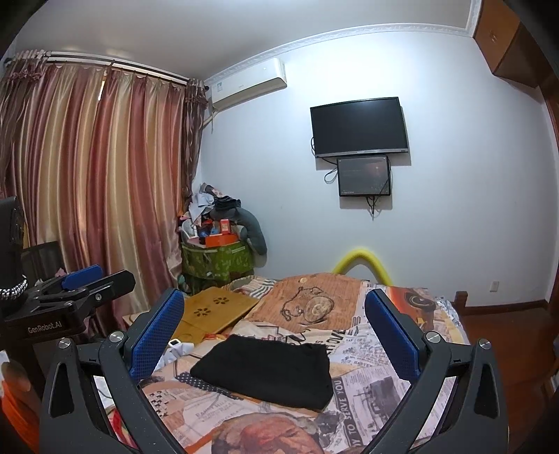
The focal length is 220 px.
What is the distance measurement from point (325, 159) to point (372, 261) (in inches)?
34.44

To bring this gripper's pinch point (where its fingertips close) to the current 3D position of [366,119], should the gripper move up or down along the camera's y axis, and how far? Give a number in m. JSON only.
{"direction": "up", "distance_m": 0.853}

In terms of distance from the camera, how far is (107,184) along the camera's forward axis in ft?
4.176

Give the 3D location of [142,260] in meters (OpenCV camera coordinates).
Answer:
(-1.076, 0.231, 1.527)

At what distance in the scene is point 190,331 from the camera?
2.412ft

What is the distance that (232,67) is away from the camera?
178.7cm

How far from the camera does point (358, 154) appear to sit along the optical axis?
140.7 cm

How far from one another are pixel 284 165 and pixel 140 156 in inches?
50.45

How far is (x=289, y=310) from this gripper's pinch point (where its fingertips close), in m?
0.751

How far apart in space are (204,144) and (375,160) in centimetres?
179.7

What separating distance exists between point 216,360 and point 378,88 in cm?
191.4

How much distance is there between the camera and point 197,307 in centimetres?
92.6

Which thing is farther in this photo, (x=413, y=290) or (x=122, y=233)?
(x=122, y=233)

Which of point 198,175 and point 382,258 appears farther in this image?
point 198,175

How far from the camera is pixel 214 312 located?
88.8cm

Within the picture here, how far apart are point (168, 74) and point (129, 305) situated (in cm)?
231.4

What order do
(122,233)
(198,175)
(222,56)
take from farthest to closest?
(198,175)
(222,56)
(122,233)

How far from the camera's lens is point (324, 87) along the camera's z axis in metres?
1.470

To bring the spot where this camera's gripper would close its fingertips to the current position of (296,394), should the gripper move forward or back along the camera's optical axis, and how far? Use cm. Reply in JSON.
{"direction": "forward", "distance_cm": 20.8}

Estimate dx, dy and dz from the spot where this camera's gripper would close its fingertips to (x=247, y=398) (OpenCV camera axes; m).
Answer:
(-0.055, 0.301, 0.209)

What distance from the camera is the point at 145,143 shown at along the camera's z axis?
61.97 inches

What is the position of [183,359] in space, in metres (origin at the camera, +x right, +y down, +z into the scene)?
(-0.247, 0.351, 0.480)

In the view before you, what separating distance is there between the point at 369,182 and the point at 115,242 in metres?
1.930

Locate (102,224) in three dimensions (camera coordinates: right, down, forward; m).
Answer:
(-1.293, -0.056, 1.256)

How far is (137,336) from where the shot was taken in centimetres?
7.4

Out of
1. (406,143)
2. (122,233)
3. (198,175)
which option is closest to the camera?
(406,143)

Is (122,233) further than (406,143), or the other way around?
(122,233)
